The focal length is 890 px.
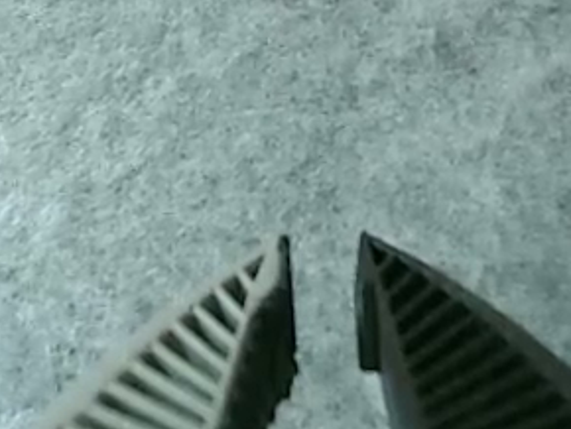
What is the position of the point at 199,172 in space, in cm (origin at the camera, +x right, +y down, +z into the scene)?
(-2.3, -1.1, 24.0)

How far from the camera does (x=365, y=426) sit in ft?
0.62

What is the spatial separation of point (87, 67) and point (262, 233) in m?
0.10

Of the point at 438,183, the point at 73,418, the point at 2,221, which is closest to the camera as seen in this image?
the point at 73,418

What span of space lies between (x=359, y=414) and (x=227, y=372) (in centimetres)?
9.7

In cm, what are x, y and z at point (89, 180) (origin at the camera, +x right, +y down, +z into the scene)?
(-5.5, -1.0, 25.9)

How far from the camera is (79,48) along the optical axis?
0.29 m

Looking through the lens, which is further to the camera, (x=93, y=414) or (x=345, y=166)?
(x=345, y=166)

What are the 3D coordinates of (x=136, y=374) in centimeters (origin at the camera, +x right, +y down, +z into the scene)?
(-1.6, 1.7, 10.2)

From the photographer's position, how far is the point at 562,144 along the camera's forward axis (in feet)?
0.63

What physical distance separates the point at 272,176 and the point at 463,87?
0.174 feet

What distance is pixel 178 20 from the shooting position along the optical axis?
27.1cm

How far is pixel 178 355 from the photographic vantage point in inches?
4.15

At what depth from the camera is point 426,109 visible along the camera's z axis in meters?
0.21

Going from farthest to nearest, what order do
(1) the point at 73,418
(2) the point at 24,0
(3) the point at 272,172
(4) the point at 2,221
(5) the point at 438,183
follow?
1. (2) the point at 24,0
2. (4) the point at 2,221
3. (3) the point at 272,172
4. (5) the point at 438,183
5. (1) the point at 73,418

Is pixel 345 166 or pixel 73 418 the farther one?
pixel 345 166

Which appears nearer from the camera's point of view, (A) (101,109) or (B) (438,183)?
(B) (438,183)

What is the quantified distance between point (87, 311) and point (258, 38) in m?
0.09

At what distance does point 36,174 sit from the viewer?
270mm

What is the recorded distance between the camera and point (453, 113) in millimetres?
209

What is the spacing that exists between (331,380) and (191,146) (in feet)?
0.27

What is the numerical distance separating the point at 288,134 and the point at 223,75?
0.110 feet

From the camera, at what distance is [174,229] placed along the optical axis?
0.23 m
